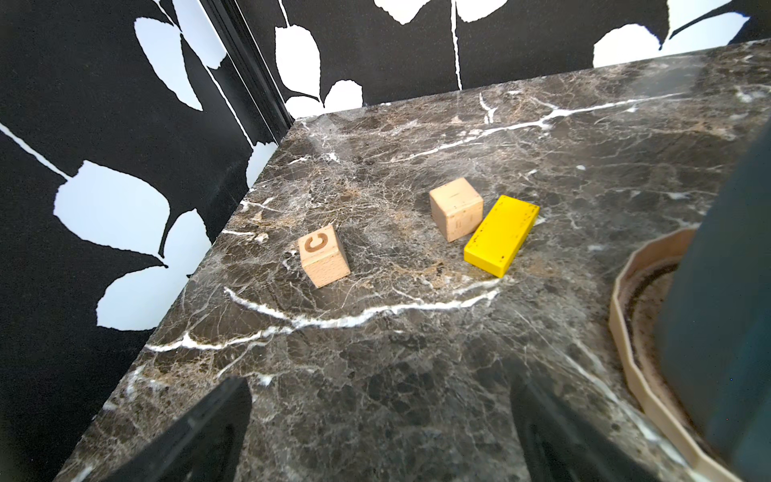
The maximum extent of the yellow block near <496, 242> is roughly 5.9 centimeters.
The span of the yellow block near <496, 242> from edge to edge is 3.0 centimeters.
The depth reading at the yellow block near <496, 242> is 18.5 centimeters.
